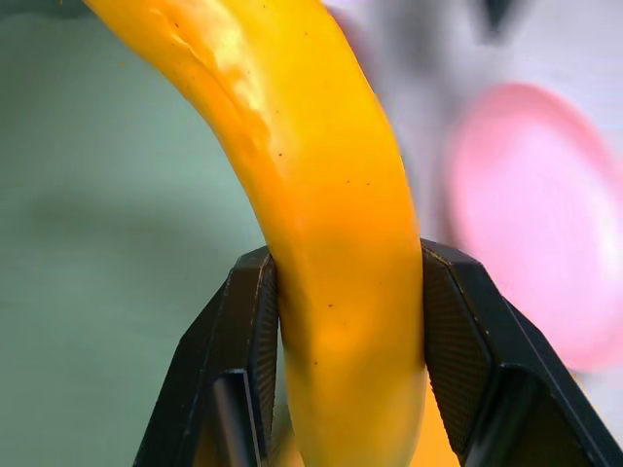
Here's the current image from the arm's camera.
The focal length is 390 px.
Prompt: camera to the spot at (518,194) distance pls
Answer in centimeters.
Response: Approximately 27.2 centimeters.

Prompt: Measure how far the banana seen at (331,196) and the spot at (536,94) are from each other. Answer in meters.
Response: 0.286 meters

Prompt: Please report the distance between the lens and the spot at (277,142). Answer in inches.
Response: 2.8 inches.

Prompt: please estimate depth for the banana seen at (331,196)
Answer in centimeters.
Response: It's about 7.5 centimeters away.

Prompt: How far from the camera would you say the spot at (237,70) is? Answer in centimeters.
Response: About 7.0 centimeters from the camera.

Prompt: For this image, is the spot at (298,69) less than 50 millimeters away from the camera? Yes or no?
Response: No.

